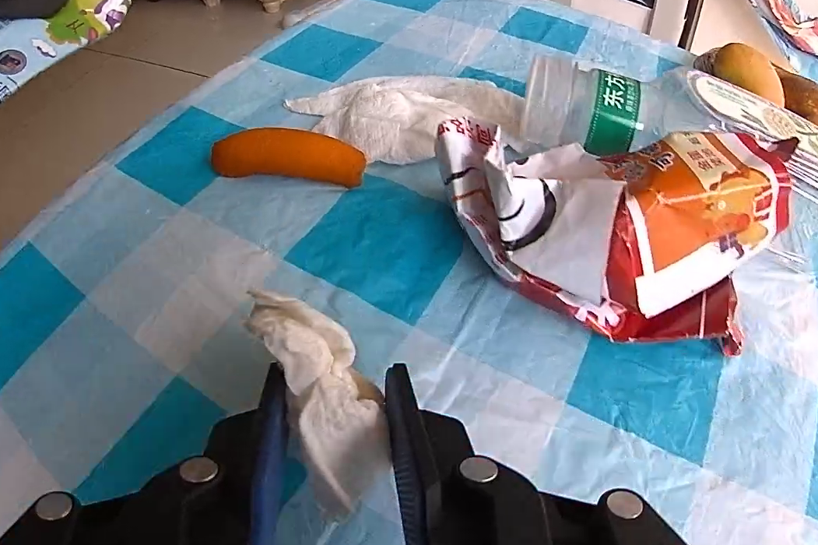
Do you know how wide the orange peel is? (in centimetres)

2.0 cm.

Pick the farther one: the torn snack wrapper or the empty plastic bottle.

The empty plastic bottle.

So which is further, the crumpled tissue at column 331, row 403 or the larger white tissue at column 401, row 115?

The larger white tissue.

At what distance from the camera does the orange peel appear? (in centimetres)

19.0 cm.

